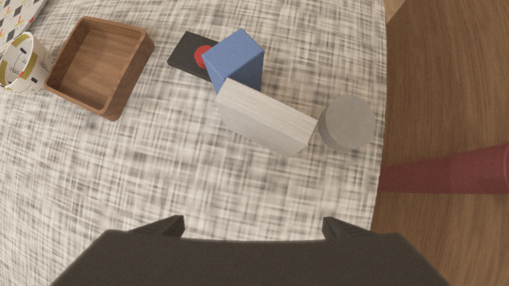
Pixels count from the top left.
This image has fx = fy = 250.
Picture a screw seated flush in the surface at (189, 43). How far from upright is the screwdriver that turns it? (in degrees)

~0°

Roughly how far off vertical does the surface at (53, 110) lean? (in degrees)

~90°

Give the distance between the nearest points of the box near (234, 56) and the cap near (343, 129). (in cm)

~7.3 centimeters

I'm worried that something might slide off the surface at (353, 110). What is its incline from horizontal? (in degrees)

~0°

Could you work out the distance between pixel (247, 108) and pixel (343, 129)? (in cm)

~12.0 centimeters

